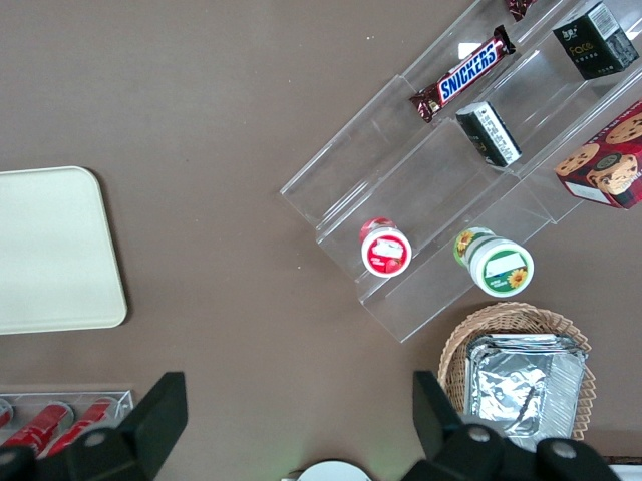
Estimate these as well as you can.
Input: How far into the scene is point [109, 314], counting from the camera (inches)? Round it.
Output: about 25 in
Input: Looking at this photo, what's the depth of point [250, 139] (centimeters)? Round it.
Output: about 56 cm
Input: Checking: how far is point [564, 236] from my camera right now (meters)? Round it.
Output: about 0.58 m
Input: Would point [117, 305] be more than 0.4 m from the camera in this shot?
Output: yes
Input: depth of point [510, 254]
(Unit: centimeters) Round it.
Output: about 35 cm
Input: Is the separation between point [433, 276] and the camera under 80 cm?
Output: yes
